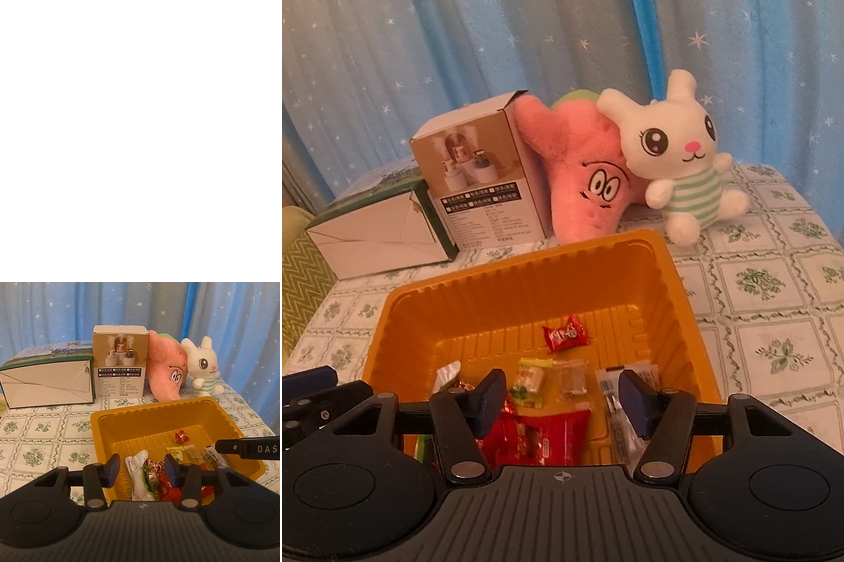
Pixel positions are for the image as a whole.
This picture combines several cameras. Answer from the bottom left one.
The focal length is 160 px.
Which is the closer of the two, the white-and-green packet at pixel (x=138, y=476) or the low white-and-green box at pixel (x=46, y=383)?
Answer:
the white-and-green packet
The upright brown box at pixel (x=121, y=364) vs the orange tray at pixel (x=147, y=411), which is nearer the lens?
Answer:
the orange tray
What's the distance from my viewpoint to the surface at (x=206, y=544)? No need to be exact.
Answer:
37 mm
Looking at this photo, what's the depth of the surface at (x=202, y=455)? No need to be exact.
Answer:
308 mm
distance camera the surface at (x=82, y=495)
No need to be exact.
Answer:
236 mm
How far is the upright brown box at pixel (x=121, y=364) from the orange tray at pixel (x=147, y=411)? No need to be exact.
Answer:
154 mm
Estimate the true distance between the white-and-green packet at pixel (x=138, y=476) and the low white-and-green box at pixel (x=46, y=383). No need to be exact.
Answer:
310 mm
